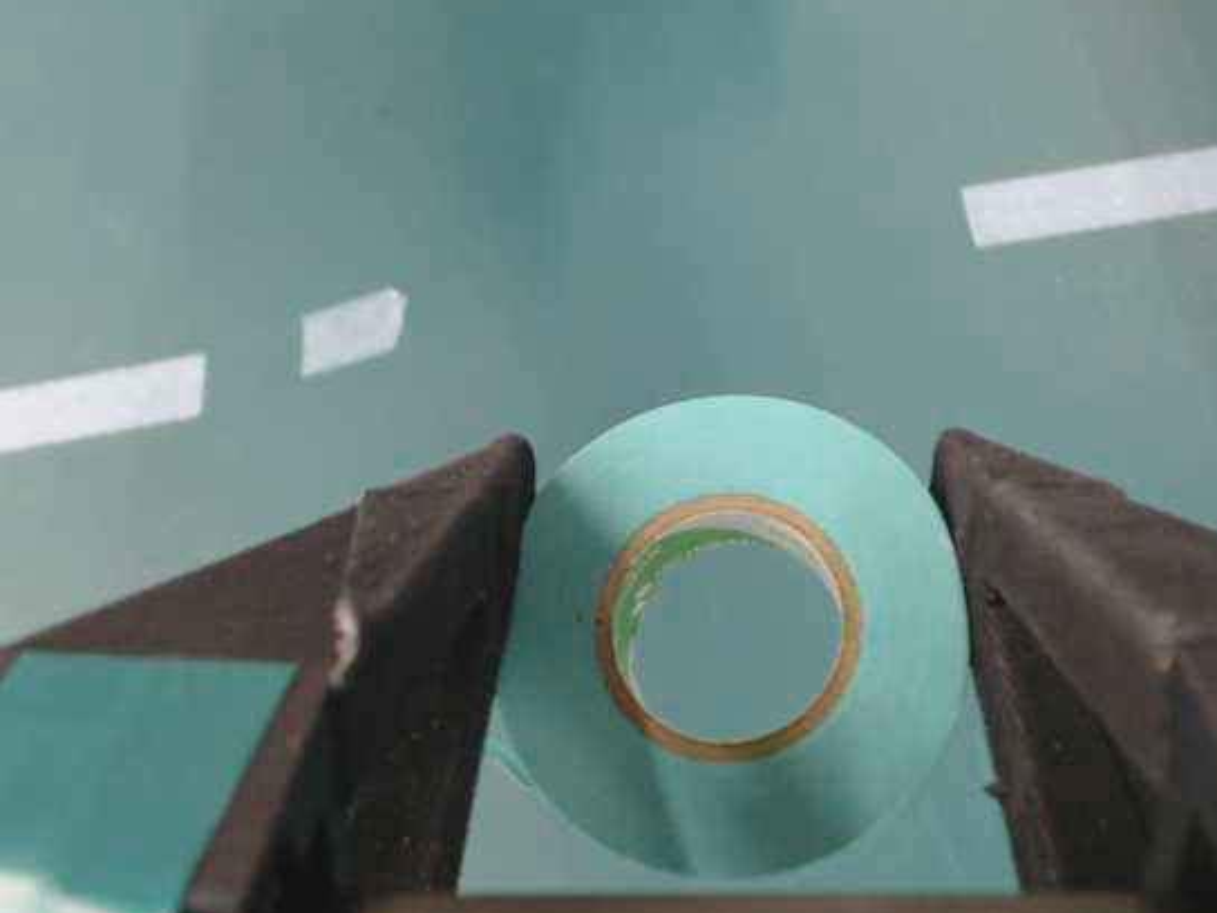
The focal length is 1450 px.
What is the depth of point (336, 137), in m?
0.394
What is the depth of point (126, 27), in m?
0.426
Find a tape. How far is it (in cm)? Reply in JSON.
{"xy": [694, 475], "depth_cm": 16.2}
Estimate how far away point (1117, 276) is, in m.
0.339
